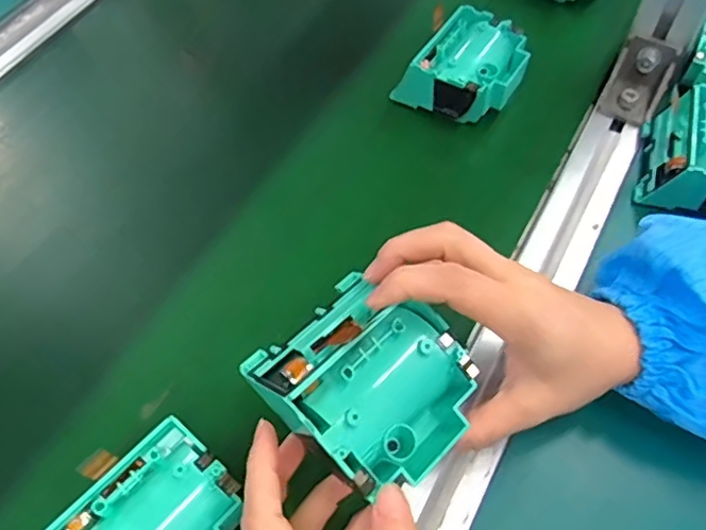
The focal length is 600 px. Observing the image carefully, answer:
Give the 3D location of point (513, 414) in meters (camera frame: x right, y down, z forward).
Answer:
(0.071, 0.067, 0.260)

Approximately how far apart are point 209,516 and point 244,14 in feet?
1.775

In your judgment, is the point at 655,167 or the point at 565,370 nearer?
the point at 565,370

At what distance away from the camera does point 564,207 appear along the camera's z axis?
1.254ft

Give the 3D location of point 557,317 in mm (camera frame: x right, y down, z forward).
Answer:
(87, 22, 250)

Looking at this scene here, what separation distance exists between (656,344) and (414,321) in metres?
0.111

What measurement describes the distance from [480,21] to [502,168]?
10.6 cm

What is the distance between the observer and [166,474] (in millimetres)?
272

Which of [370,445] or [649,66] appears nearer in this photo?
[370,445]

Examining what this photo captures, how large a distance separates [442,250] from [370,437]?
0.083 m

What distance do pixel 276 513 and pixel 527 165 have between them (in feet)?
0.979

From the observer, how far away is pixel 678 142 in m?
0.381

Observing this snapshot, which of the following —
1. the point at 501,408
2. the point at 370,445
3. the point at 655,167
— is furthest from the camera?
the point at 655,167

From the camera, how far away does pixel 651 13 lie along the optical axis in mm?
400

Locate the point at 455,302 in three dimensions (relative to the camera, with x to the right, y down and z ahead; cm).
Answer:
(4.2, 1.5, 24.1)

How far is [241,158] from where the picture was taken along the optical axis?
0.696 meters

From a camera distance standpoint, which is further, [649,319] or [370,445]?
[649,319]

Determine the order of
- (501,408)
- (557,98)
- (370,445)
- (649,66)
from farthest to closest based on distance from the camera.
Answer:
(557,98), (649,66), (501,408), (370,445)

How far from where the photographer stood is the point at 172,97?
2.139 ft

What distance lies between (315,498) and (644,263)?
0.618 ft

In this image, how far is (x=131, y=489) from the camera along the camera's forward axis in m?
0.272

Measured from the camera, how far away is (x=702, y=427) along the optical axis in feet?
0.874

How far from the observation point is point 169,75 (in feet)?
2.103
